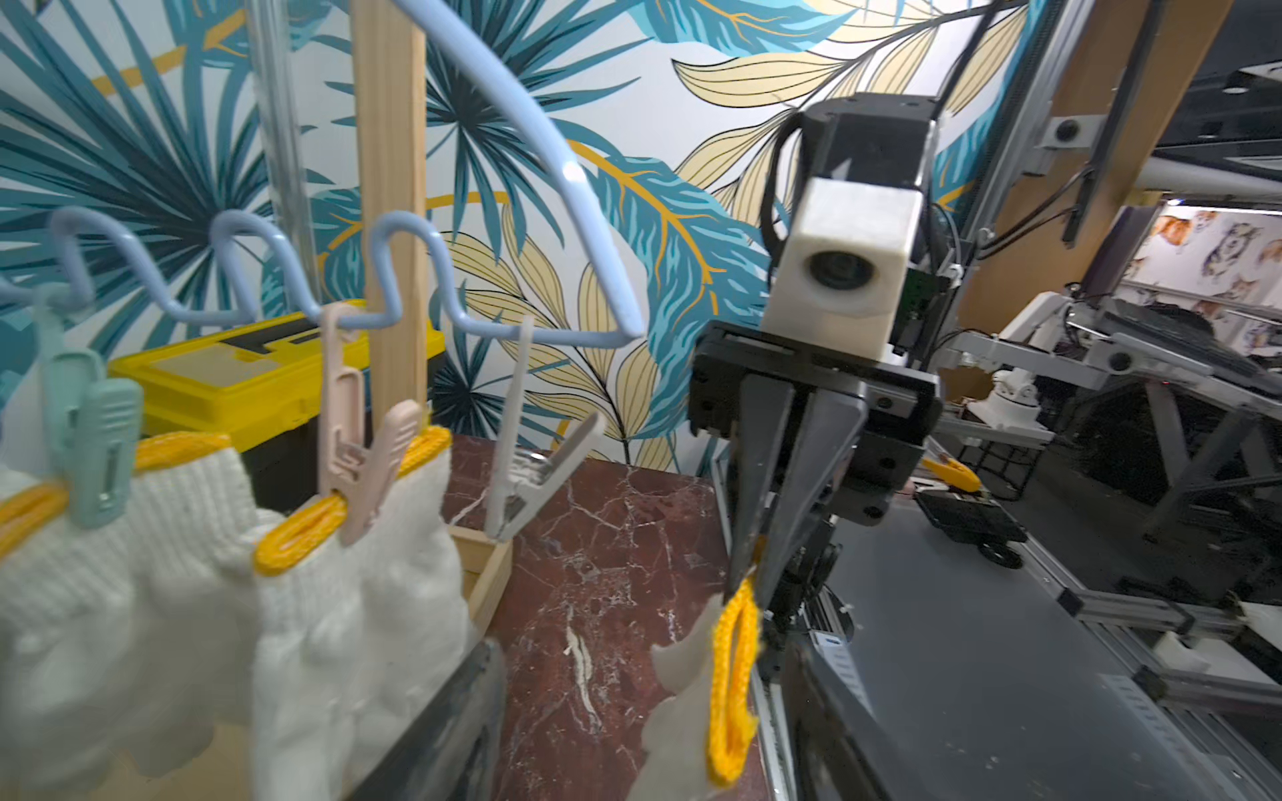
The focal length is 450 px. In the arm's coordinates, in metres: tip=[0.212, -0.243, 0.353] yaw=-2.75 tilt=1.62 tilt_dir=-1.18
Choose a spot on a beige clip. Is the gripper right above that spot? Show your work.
Beige clip: pixel (358, 471)
Spot straight below the gripper: below the picture
Offset right in the picture ≈ -0.095 m
Offset up in the picture ≈ 0.064 m
Picture right, in the arm's axes = (cos(yaw), sin(yaw)) = (cos(-2.75), sin(-2.75)) = (-0.924, -0.382)
Picture up, in the arm's axes = (-sin(yaw), cos(yaw)) = (0.382, -0.924)
Move = offset right × picture right + offset up × picture up = -0.095 × (-0.924, -0.382) + 0.064 × (0.382, -0.924) = (0.112, -0.023) m
Target = tip + move = (0.212, -0.243) + (0.112, -0.023) = (0.324, -0.266) m
Length of the move = √(0.112² + (-0.023)²) = 0.114 m
Lined up (within 0.02 m)? 0.114 ≥ 0.02, so no
